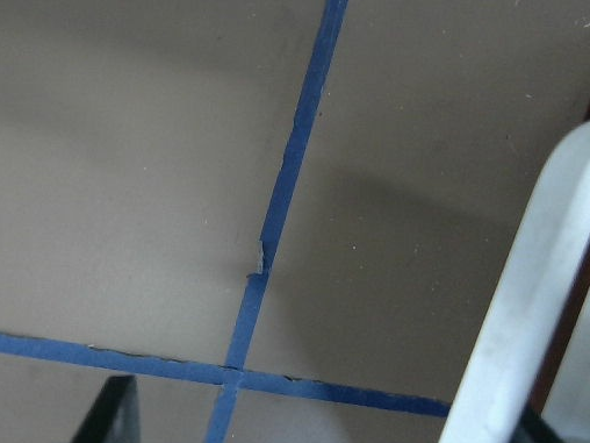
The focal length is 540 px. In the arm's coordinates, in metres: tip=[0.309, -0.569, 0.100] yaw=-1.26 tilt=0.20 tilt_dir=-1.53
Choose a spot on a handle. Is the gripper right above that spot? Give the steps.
Handle: at (534, 290)
Where the gripper would land: (242, 277)
Gap right in the picture: about 0.064 m
Gap up in the picture: about 0.030 m, after correcting for the viewing angle (in raw pixels, the point is below the landing spot)
Picture right, in the arm's axes = (cos(yaw), sin(yaw)) = (cos(-1.26), sin(-1.26)) = (0.306, -0.952)
Picture up, in the arm's axes = (-sin(yaw), cos(yaw)) = (0.952, 0.306)
Move = gap right * picture right + gap up * picture up = 0.064 * (0.306, -0.952) + 0.030 * (0.952, 0.306) = (0.048, -0.052) m
New position = tip + move = (0.309, -0.569) + (0.048, -0.052) = (0.357, -0.621) m
Distance to move = sqrt(0.048^2 + (-0.052)^2) = 0.071 m
Lined up (within 0.02 m)? 0.071 >= 0.02, so no
